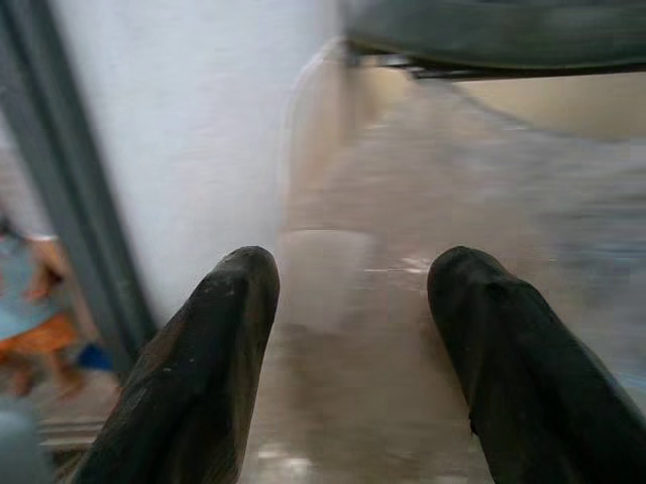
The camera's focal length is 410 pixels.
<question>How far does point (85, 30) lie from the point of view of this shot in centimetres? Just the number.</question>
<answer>52.5</answer>
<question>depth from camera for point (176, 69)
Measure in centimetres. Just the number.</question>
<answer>55.1</answer>
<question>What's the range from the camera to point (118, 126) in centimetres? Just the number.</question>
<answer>58.5</answer>
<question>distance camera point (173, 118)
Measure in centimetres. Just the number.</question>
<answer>58.3</answer>
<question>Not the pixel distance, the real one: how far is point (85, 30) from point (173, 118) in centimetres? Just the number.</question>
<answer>14.5</answer>
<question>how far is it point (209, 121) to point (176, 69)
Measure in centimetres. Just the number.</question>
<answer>7.9</answer>
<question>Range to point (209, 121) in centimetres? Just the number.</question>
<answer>58.6</answer>
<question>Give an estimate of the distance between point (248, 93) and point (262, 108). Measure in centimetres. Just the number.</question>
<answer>2.7</answer>
